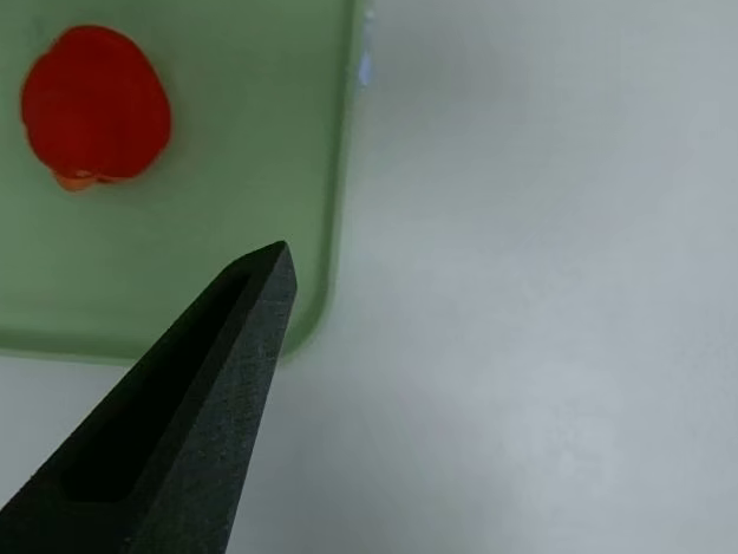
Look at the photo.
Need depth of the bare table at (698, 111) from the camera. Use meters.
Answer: 0.289
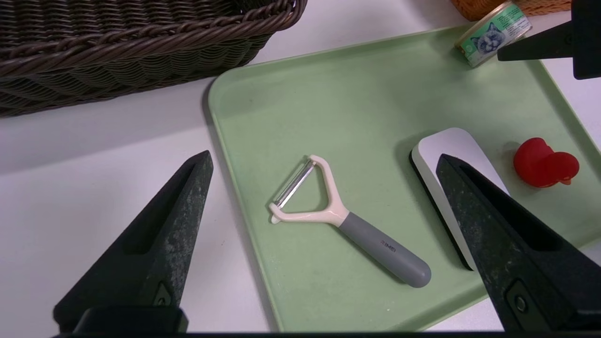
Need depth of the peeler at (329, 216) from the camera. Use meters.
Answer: 0.253
